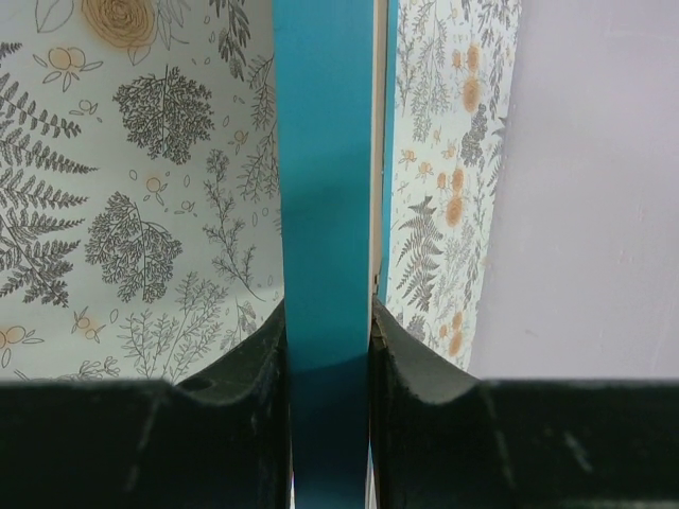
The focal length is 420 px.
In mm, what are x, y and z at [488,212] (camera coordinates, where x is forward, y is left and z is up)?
(620, -226, 65)

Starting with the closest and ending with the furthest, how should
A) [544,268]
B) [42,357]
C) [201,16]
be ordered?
[42,357] → [201,16] → [544,268]

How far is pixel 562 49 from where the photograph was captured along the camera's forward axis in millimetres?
551

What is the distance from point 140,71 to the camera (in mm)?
246

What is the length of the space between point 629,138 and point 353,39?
0.577 meters

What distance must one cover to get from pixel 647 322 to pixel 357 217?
23.54 inches

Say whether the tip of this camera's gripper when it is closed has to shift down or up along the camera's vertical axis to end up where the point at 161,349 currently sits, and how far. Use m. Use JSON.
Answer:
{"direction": "down", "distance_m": 0.049}

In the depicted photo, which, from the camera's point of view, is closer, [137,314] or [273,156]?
[137,314]

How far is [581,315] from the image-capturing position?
581 millimetres

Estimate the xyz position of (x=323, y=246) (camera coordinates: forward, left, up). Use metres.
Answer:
(0.091, 0.003, 0.002)

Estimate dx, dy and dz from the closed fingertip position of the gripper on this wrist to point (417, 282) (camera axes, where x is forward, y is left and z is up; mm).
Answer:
(370, -102, -16)

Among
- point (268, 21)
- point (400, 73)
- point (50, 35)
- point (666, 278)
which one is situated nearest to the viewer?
point (50, 35)

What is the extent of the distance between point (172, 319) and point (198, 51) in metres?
0.183

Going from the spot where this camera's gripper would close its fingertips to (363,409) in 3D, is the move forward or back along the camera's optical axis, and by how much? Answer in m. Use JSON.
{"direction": "back", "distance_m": 0.046}

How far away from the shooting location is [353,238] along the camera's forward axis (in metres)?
0.090

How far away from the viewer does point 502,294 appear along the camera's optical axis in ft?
2.156

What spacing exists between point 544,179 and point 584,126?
8.2 centimetres

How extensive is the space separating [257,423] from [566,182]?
617mm

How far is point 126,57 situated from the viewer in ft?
0.787

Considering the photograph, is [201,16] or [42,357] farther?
[201,16]

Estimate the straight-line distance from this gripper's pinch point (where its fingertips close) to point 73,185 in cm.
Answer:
18.1

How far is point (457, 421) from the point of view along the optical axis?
44 millimetres

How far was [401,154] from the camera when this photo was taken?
0.442 metres

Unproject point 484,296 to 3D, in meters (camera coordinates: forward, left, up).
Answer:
(0.673, -0.238, -0.066)

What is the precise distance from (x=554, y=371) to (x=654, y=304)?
16.7 cm

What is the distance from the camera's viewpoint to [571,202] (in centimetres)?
57.0

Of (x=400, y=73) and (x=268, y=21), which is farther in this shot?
(x=400, y=73)
